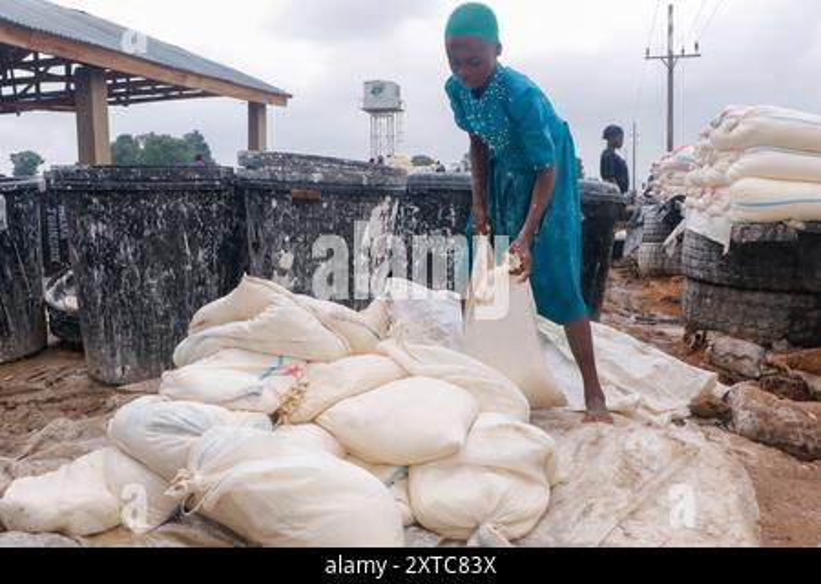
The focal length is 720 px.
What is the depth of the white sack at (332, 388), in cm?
223.8
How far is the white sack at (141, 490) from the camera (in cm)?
184.5
